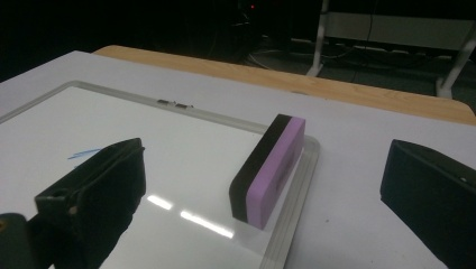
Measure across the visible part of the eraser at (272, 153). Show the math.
Physical size ≈ 11.1 cm
Opposite edges: (240, 220), (291, 116)
Apparent size = √((291 - 240)² + (220 - 116)²) = 116 px
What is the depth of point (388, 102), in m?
0.391
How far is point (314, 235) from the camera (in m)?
0.215
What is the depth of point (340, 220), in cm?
22.4
